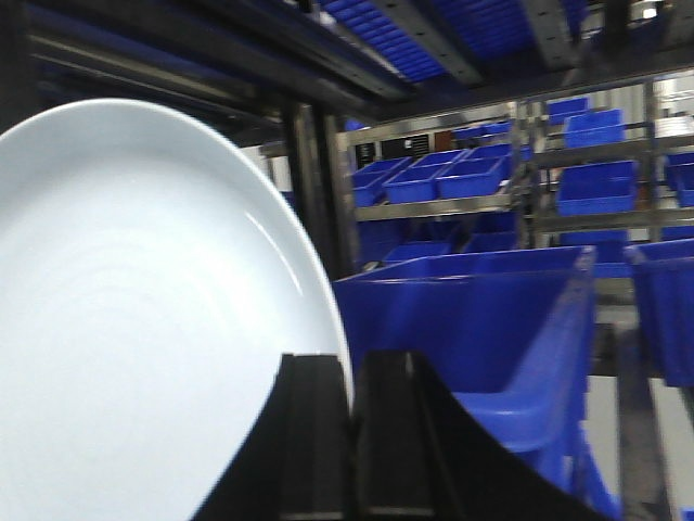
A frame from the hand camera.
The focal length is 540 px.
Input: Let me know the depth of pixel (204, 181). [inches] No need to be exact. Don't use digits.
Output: seven inches
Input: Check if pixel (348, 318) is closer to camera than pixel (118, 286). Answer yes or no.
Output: no
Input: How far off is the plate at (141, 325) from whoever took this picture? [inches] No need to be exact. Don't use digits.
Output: eight inches
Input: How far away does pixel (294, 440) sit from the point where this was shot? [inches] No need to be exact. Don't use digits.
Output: four inches
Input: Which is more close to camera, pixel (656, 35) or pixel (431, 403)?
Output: pixel (431, 403)
